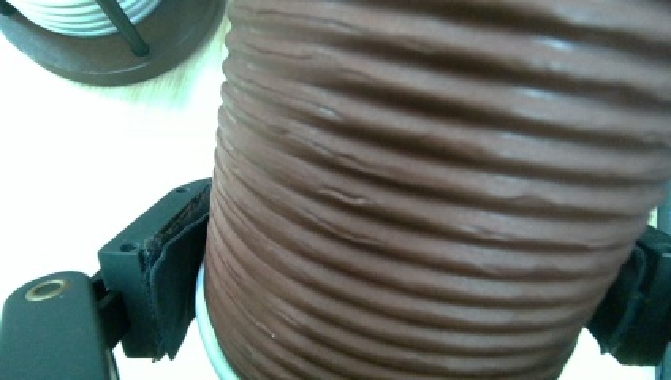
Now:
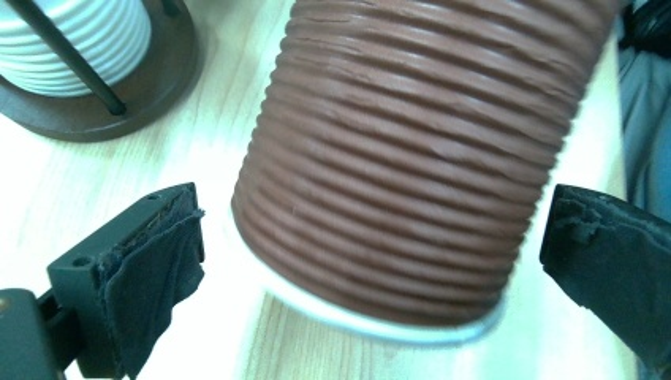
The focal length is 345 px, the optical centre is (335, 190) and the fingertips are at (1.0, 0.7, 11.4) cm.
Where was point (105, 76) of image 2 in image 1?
[127, 15]
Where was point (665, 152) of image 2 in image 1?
out of view
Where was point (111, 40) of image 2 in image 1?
out of view
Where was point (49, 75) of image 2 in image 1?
[72, 11]
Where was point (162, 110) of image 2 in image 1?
[185, 52]
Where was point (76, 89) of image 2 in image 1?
[99, 28]
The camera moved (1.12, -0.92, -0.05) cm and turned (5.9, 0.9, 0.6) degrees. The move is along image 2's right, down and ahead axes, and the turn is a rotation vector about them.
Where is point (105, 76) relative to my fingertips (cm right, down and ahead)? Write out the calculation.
Same point in image 1: (127, 15)
Lens distortion: small
With the camera's turn undone = (127, 15) rotated by (-5.9, -0.9, -0.6) degrees = (127, 58)
Disparity in x = 127 - 105 = 22 px
Pixels from centre = 127 - 335 = -208 px
Depth = (focal length · move right - pixels from centre · move ahead) / disparity = (345 · 1.12 - (-208) · (-0.05)) / 22 = (386.4 - 10.4) / 22 = 376 / 22 = 17.1 cm
Right of the camera ≈ -11.6 cm
Down from the camera ≈ -5.7 cm
From the fingertips = (right, down, depth) - fingertips = (-11.6, -5.7, 17.1) - (1.0, 0.7, 11.4) = (-12.6, -6.4, 5.7) cm
Between the fingers? no
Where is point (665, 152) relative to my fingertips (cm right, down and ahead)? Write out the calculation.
Same point in image 1: out of view, so can't triangulate
Estimated depth ≈ 19.2 cm
Right of the camera = (x - centre x) · depth / focal length = (665 - 335) · 19.2 / 345 = 18.4 cm
Down from the camera = (y - centre y) · depth / focal length = (152 - 190) · 19.2 / 345 = -2.1 cm
From the fingertips = (right, down, depth) - fingertips = (18.4, -2.1, 19.2) - (1.0, 0.7, 11.4) = (17.4, -2.8, 7.8) cm
Between the fingers? no
